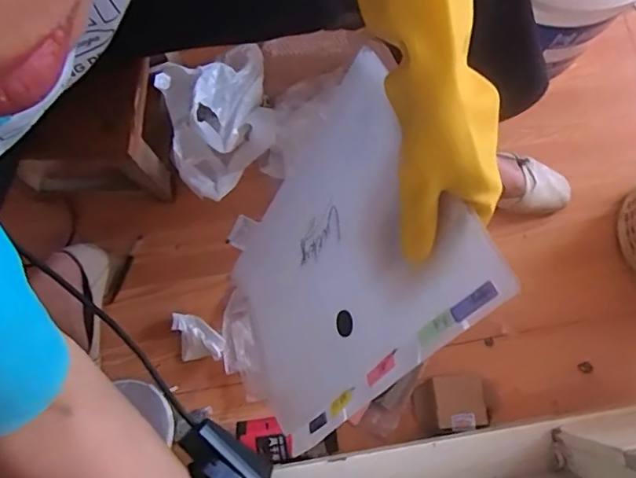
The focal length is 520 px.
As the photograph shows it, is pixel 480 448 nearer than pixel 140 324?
Yes

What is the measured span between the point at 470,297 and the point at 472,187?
7.4 cm

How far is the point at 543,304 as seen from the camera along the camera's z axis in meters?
0.764

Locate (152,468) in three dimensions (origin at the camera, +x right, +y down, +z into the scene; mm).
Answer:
(-111, 154, 349)

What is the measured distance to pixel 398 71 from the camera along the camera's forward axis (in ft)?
1.147

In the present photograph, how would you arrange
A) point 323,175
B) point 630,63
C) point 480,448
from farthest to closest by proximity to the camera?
point 630,63 > point 480,448 > point 323,175

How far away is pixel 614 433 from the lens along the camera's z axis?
0.580 meters

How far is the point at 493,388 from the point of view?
2.352 ft

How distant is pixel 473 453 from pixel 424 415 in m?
0.097

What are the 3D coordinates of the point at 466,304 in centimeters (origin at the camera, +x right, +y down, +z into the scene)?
(10.1, 4.5, 35.3)

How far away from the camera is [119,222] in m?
0.790

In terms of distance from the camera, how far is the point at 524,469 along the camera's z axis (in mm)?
603

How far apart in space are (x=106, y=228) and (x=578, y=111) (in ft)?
2.491

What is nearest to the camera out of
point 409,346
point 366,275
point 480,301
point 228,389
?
point 480,301

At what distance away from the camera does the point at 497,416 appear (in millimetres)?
710

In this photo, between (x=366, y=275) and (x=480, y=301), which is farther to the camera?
(x=366, y=275)

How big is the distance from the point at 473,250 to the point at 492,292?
0.100ft

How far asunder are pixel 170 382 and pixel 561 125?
0.719m

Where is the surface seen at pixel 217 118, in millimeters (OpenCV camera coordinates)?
(-136, -163, 702)

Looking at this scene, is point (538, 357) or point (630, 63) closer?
point (538, 357)

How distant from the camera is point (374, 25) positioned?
378 mm

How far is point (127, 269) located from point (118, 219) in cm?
8.0

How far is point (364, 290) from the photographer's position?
1.471 feet
